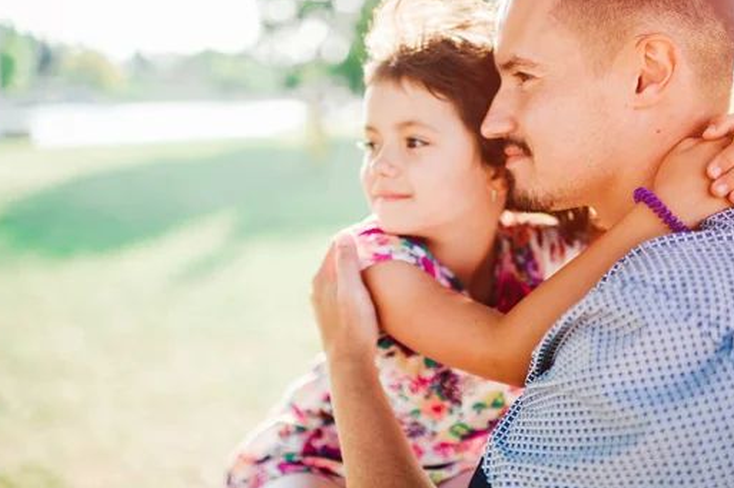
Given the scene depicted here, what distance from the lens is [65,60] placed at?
14.6m

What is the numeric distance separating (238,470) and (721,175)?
1683 millimetres

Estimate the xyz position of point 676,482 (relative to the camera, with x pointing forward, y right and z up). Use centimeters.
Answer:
(129, 50, -39)

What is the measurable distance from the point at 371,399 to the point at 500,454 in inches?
19.6

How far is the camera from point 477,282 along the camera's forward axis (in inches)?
103

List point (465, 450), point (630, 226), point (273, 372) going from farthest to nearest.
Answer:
point (273, 372), point (465, 450), point (630, 226)

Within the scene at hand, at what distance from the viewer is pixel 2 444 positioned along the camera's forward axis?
466 centimetres

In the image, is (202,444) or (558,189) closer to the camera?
(558,189)

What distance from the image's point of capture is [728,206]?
1.57 m

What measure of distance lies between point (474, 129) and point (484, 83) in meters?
0.14

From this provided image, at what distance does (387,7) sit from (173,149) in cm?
1989

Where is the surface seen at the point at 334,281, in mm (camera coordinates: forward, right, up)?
(2286, -93, -105)

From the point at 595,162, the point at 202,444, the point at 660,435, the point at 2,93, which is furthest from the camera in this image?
the point at 2,93

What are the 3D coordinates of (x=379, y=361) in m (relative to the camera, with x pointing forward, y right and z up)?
(2.39, 0.04, -0.35)

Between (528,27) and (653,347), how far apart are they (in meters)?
0.99

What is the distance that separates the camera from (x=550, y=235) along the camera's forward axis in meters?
2.66

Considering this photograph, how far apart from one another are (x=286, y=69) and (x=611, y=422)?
20001 mm

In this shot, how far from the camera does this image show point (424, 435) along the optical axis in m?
2.42

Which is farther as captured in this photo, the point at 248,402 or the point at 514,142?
the point at 248,402

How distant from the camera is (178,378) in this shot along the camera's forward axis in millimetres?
5821

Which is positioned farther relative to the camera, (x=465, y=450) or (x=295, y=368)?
(x=295, y=368)

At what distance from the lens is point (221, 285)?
8.50m

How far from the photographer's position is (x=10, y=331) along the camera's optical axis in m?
6.75
